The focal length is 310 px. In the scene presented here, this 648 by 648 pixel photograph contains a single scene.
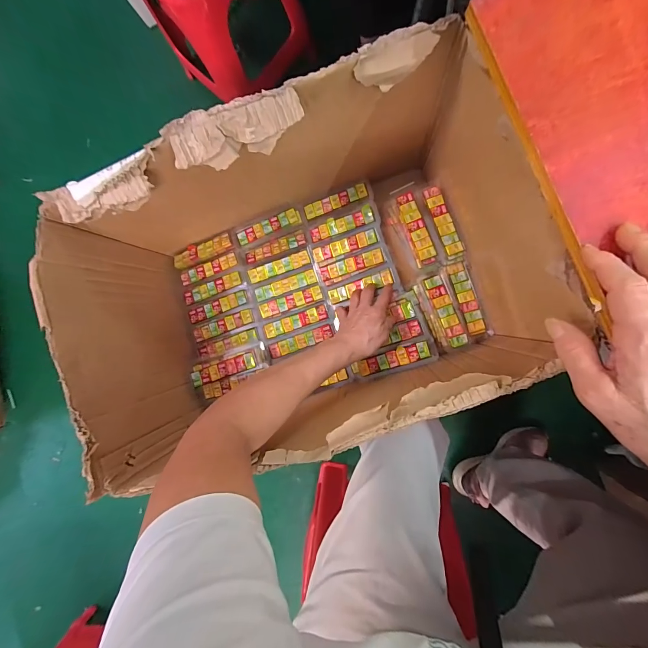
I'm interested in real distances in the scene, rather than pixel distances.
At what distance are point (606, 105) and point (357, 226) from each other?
37.0 cm

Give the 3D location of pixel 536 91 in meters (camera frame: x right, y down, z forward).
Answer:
(0.163, -0.178, 0.234)

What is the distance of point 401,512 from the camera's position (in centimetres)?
41.6

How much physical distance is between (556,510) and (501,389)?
42.8 cm

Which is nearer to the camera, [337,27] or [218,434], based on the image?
[218,434]

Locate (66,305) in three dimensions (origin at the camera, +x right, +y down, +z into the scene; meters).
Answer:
(-0.319, -0.024, 0.387)

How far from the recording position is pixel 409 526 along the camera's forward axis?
412mm

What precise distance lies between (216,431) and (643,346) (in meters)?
0.317

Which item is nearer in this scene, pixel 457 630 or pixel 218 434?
pixel 218 434

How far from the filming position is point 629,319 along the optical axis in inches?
7.70

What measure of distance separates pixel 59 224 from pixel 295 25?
0.857 meters

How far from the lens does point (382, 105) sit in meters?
0.403

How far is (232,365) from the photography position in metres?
0.557

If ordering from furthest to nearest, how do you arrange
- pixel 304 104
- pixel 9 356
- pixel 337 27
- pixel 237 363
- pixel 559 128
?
pixel 9 356, pixel 337 27, pixel 237 363, pixel 304 104, pixel 559 128

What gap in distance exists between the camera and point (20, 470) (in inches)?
47.65

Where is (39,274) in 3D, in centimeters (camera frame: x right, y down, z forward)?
(-33.9, -6.0, 37.1)

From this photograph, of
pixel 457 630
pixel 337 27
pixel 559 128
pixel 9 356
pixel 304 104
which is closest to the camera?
pixel 559 128

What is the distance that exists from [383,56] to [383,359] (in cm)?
40.3

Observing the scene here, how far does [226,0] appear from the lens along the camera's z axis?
0.666m

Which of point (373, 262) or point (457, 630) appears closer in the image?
point (457, 630)

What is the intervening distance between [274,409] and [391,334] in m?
0.261

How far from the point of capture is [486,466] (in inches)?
29.86

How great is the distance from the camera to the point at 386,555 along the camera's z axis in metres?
0.396
